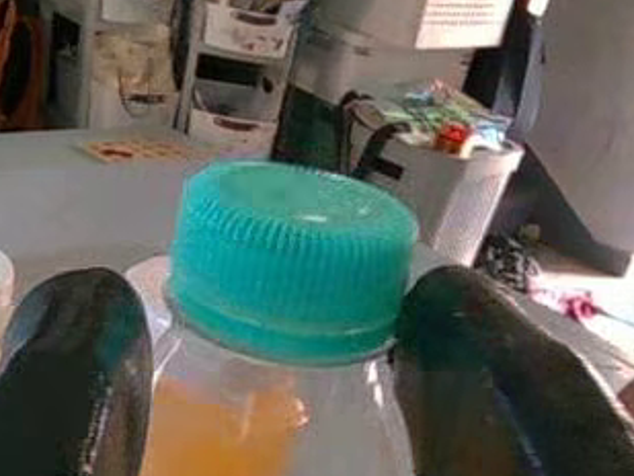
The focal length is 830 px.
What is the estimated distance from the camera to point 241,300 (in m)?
0.099

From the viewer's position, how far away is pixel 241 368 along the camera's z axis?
10.1 centimetres

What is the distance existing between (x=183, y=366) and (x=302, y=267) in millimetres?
21

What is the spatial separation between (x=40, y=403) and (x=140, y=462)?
3.4cm

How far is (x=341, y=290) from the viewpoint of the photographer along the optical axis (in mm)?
99

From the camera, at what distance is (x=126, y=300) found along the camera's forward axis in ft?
0.304

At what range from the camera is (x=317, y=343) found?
99 millimetres

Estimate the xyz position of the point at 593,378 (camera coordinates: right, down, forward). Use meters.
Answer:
(0.025, 0.013, 0.077)

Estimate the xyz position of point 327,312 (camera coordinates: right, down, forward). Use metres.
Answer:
(0.001, 0.009, 0.098)

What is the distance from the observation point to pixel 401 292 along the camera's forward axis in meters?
0.107

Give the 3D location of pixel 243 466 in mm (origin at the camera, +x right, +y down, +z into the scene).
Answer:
(-10, 30, 105)

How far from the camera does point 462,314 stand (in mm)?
94

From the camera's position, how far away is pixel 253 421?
0.103m

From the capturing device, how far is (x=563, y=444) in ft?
0.219
